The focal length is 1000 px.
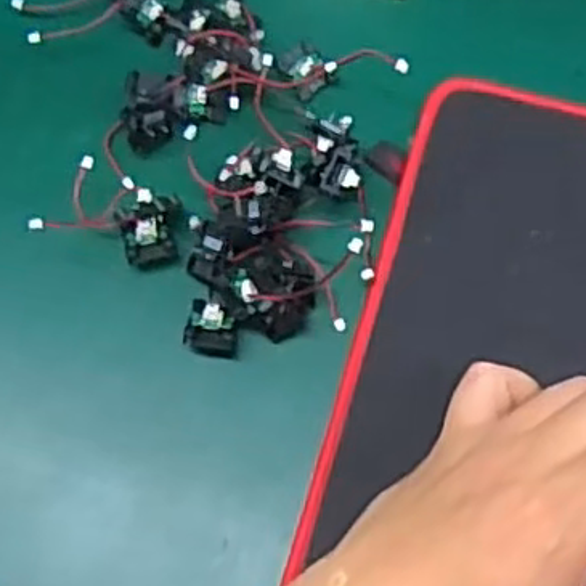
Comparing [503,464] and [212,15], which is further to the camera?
[212,15]

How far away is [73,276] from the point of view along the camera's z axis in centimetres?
43.3

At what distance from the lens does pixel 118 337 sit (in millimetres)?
424

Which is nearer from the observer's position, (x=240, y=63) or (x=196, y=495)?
(x=196, y=495)

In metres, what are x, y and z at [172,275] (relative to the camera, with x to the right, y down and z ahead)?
(-0.051, -0.008, 0.428)

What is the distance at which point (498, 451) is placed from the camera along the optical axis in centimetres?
34.2

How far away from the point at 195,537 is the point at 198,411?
50 millimetres

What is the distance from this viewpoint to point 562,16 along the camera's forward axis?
0.469 m

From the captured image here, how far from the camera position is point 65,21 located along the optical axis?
18.27 inches

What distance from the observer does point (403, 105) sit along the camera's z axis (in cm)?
44.6

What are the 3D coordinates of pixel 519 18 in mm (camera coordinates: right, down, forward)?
(108, -131, 468)

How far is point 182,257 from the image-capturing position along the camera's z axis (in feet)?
1.399

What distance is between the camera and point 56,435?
41.0 centimetres

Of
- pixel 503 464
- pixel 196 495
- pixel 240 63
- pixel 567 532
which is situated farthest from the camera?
pixel 240 63

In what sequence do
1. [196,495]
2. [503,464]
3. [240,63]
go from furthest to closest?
[240,63], [196,495], [503,464]

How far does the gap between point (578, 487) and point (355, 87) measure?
22.0cm

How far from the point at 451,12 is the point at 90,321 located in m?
0.220

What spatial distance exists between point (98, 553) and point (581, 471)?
0.602 feet

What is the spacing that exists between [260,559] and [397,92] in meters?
0.211

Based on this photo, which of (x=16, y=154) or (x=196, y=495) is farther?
(x=16, y=154)

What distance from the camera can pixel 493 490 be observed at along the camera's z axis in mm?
325

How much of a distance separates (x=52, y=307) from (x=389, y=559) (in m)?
0.187

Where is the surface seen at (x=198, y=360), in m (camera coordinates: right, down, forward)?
(-0.039, 0.028, 0.416)
